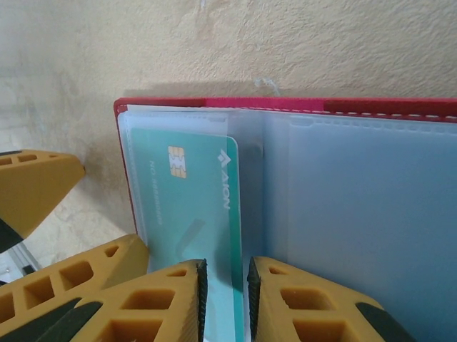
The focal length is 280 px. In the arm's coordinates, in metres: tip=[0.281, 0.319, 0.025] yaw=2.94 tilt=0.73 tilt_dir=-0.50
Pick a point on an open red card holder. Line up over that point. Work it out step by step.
Open red card holder: pixel (285, 105)
Where the gripper would land: (229, 270)
Gap right in the image ≈ 0.012 m
Gap up in the image ≈ 0.055 m
Image right, in the arm's axes = (cos(yaw), sin(yaw)) = (cos(2.94), sin(2.94)) = (-0.980, 0.200)
Image up, in the arm's axes = (-sin(yaw), cos(yaw)) = (-0.200, -0.980)
Move = gap right × image right + gap up × image up = 0.012 × (-0.980, 0.200) + 0.055 × (-0.200, -0.980) = (-0.023, -0.051) m
Goal = tip + move = (0.281, 0.319) + (-0.023, -0.051) = (0.258, 0.268) m
Distance to move = √((-0.023)² + (-0.051)²) = 0.056 m
Lined up to begin with (within 0.02 m)? 0.056 ≥ 0.02, so no
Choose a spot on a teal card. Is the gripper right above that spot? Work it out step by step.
Teal card: pixel (193, 206)
Where the gripper would land: (229, 270)
Gap right in the image ≈ -0.015 m
Gap up in the image ≈ 0.019 m
Image right, in the arm's axes = (cos(yaw), sin(yaw)) = (cos(2.94), sin(2.94)) = (-0.980, 0.200)
Image up, in the arm's axes = (-sin(yaw), cos(yaw)) = (-0.200, -0.980)
Move = gap right × image right + gap up × image up = -0.015 × (-0.980, 0.200) + 0.019 × (-0.200, -0.980) = (0.011, -0.022) m
Goal = tip + move = (0.281, 0.319) + (0.011, -0.022) = (0.292, 0.297) m
Distance to move = √(0.011² + (-0.022)²) = 0.025 m
Lined up (within 0.02 m)? 0.025 ≥ 0.02, so no
